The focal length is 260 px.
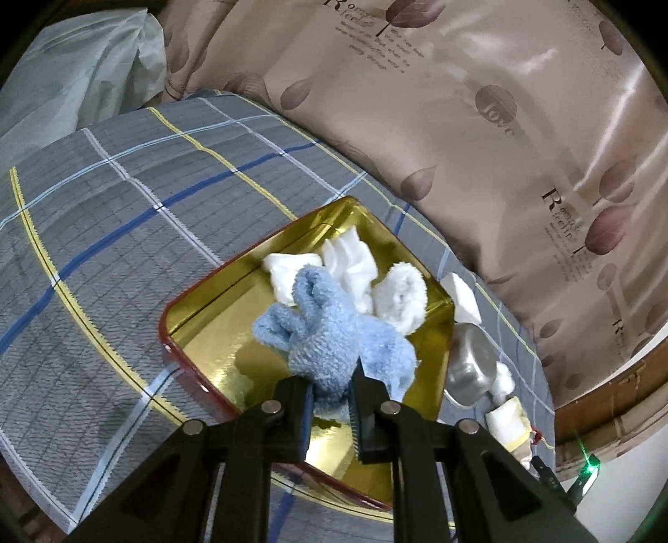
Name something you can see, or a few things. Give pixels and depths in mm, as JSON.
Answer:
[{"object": "rolled white sock", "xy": [403, 299], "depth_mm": 198}, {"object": "grey plaid bed sheet", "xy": [125, 234], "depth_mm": 146}, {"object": "silver metal cup", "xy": [472, 372], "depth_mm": 247}, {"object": "fluffy light-blue sock", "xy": [330, 334], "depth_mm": 100}, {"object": "beige leaf-print curtain", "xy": [480, 125], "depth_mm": 313}]

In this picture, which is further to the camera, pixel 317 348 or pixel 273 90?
pixel 273 90

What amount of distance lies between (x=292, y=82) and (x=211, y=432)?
0.520 meters

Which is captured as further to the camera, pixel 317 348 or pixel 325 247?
pixel 325 247

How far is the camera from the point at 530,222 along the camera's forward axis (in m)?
0.374

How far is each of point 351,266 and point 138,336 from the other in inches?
6.45

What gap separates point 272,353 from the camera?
17.3 centimetres

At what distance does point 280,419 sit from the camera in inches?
2.87

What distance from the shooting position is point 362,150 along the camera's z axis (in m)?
0.411

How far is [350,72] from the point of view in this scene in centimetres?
32.2

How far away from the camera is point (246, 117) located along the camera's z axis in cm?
34.1

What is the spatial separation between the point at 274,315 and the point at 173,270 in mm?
92

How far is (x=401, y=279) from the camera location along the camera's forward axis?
0.203 meters

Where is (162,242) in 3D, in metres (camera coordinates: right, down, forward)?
(-0.127, -0.035, 0.163)

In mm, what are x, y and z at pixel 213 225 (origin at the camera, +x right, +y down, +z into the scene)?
(-99, -54, 200)

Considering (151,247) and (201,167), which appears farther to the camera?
(201,167)

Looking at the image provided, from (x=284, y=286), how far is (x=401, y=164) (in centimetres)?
34.8

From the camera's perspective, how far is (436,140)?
1.182 ft
